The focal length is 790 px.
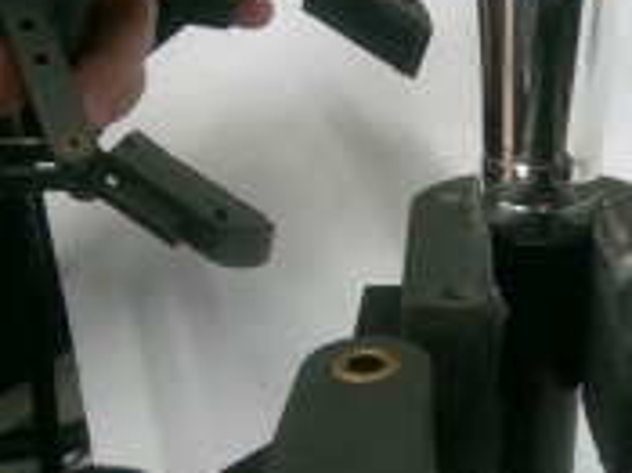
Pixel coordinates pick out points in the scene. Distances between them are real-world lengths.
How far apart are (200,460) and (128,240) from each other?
5.42 inches

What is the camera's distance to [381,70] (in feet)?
1.085

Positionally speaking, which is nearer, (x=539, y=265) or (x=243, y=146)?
(x=539, y=265)

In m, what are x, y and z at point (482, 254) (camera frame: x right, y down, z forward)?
(0.019, 0.002, 0.086)

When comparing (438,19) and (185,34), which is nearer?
(438,19)

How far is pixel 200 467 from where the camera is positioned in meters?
0.250

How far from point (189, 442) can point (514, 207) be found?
0.192 m

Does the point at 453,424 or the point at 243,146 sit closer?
the point at 453,424

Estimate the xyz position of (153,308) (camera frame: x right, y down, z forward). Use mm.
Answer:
(-61, 28, 320)

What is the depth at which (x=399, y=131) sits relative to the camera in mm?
297

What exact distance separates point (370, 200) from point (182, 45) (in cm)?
22.4

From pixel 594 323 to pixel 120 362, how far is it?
9.76 inches

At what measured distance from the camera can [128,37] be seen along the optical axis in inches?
10.35

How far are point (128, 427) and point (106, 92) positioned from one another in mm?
113

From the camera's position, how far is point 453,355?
0.077 m

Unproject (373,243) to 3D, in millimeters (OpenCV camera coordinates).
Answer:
(20, 2, 266)

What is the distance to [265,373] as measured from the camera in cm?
25.9

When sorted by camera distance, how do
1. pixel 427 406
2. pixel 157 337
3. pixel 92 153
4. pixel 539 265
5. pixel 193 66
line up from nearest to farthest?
1. pixel 427 406
2. pixel 539 265
3. pixel 92 153
4. pixel 157 337
5. pixel 193 66

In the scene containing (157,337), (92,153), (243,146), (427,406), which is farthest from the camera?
(243,146)

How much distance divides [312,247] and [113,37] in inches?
3.60

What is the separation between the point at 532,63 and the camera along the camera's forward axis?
84 millimetres

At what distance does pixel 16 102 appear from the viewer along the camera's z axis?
0.206m

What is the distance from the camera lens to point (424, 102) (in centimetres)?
29.9
